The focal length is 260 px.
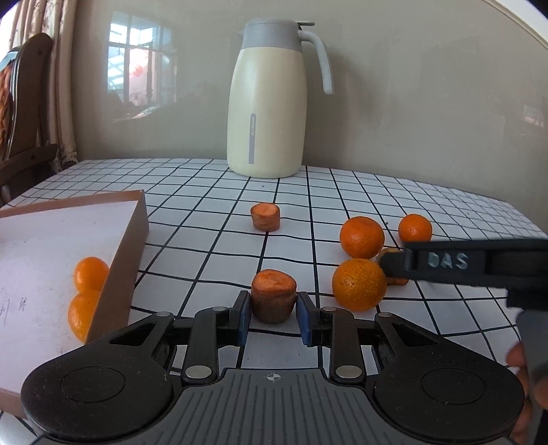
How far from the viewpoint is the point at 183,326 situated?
8.9cm

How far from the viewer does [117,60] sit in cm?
42.0

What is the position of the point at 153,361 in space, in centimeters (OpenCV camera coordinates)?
(-3.4, 3.5, 6.1)

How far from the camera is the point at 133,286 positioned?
17.6 centimetres

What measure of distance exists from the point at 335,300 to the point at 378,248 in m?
0.068

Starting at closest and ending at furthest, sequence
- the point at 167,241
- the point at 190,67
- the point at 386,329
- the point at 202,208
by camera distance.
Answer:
the point at 386,329
the point at 167,241
the point at 202,208
the point at 190,67

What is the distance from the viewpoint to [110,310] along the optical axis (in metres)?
0.117

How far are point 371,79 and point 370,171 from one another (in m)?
0.201

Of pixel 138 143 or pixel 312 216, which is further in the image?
pixel 138 143

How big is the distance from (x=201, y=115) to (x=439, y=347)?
0.558 meters

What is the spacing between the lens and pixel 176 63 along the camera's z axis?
1.420 feet

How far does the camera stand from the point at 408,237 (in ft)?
0.805

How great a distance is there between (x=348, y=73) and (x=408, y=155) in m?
0.218

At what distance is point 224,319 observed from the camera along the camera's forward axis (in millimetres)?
102

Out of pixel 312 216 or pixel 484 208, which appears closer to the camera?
pixel 312 216

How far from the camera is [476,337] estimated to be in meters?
0.143

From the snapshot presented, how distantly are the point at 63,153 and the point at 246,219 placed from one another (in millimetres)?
616

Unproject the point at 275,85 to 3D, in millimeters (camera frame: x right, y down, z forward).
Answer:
(2, -225, 334)

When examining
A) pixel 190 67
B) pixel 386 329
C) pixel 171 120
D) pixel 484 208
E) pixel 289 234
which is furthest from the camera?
pixel 171 120

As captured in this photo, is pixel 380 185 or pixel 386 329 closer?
pixel 386 329

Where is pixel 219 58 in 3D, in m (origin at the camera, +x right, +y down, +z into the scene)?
(-0.111, -0.368, 0.425)

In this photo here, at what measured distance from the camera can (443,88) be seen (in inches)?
15.69

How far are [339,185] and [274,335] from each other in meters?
0.315
